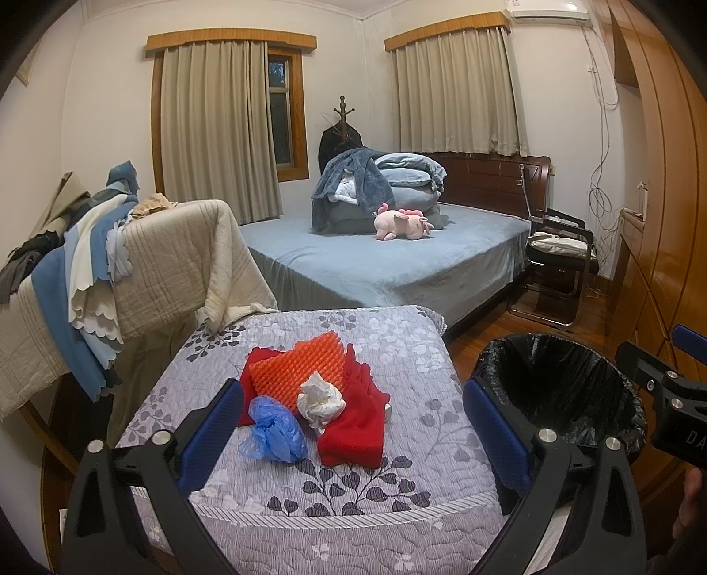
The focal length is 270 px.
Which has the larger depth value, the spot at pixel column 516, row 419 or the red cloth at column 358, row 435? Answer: the red cloth at column 358, row 435
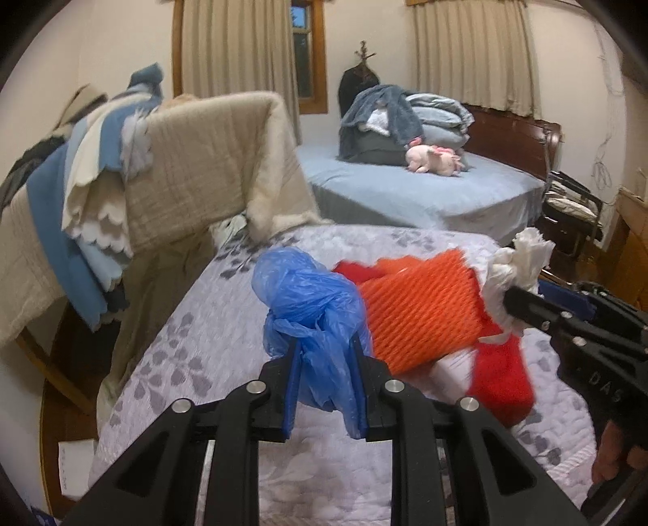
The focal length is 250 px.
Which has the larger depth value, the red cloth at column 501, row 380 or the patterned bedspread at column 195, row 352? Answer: the patterned bedspread
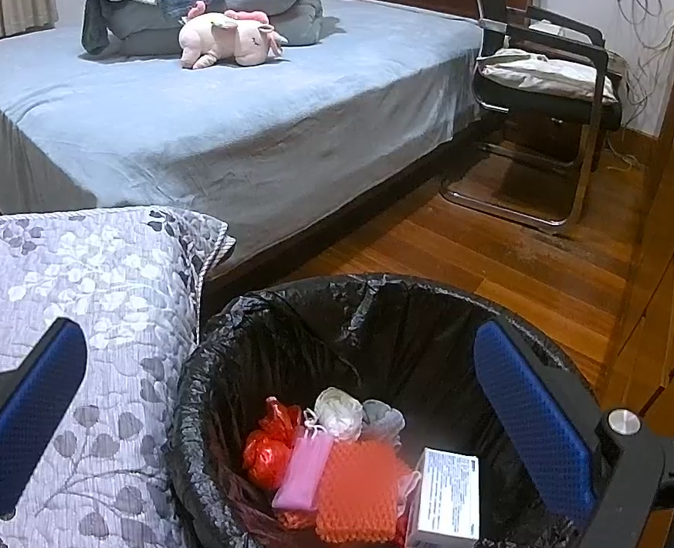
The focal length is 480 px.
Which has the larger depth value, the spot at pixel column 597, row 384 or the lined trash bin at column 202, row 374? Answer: the spot at pixel column 597, row 384
